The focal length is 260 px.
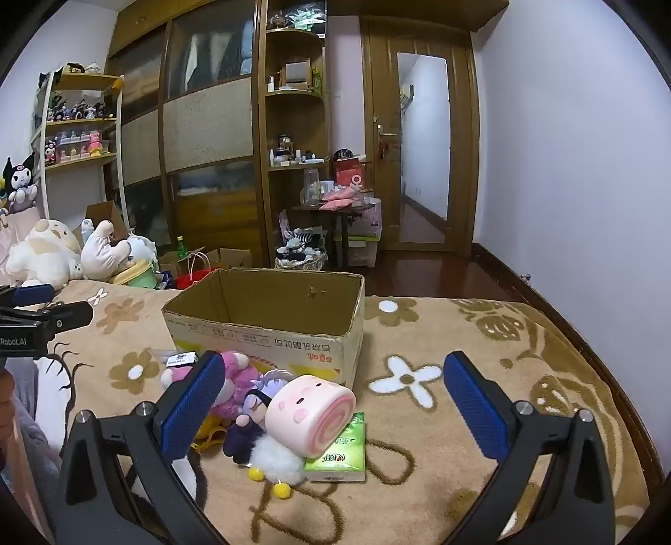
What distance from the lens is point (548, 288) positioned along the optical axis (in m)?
1.053

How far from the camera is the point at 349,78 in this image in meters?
1.503

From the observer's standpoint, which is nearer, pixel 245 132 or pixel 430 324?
pixel 430 324

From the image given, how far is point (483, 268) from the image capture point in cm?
175.5

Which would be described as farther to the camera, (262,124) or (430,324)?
(262,124)

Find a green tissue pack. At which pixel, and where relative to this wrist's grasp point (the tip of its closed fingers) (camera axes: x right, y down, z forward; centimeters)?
[342,455], offset (0.6, 12.1, 6.3)

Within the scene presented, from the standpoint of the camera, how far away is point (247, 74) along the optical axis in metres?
1.046

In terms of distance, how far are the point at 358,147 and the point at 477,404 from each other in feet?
6.368

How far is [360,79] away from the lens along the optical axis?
1.501 m

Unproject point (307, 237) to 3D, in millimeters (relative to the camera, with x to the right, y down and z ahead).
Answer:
(-154, -233, 1469)

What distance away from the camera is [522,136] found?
111.3cm

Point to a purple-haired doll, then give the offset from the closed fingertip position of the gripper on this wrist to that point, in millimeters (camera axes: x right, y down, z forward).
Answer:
(258, 403), offset (-77, 89, 102)

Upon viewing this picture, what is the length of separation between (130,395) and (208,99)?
5.024 ft

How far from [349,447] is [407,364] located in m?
0.166

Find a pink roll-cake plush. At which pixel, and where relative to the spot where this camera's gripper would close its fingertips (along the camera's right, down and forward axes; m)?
[310, 415], offset (-0.020, 0.074, 0.058)

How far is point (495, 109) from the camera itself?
4.383 feet

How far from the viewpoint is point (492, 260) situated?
5.542 ft

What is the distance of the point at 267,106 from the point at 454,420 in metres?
1.500

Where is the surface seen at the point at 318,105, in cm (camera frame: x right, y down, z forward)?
(-9.3, -105.7, 132.0)

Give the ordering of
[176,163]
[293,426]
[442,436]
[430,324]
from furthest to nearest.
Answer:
[176,163] > [430,324] > [442,436] > [293,426]
